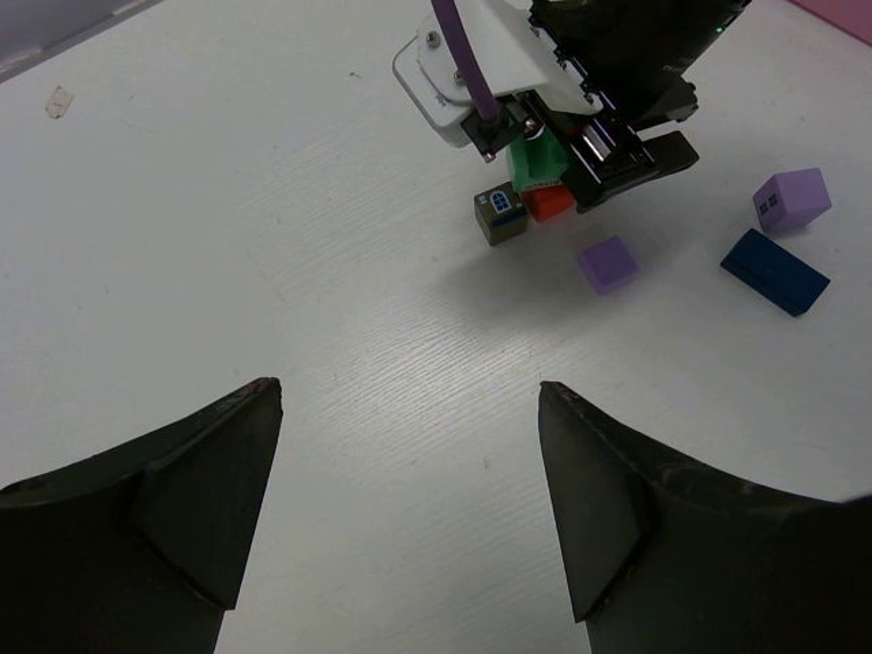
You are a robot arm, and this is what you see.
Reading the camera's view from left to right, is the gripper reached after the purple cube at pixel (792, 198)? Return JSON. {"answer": "no"}
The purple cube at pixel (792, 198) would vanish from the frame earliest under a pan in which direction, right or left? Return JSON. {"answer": "left"}
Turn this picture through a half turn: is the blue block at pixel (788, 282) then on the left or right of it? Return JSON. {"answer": "left"}
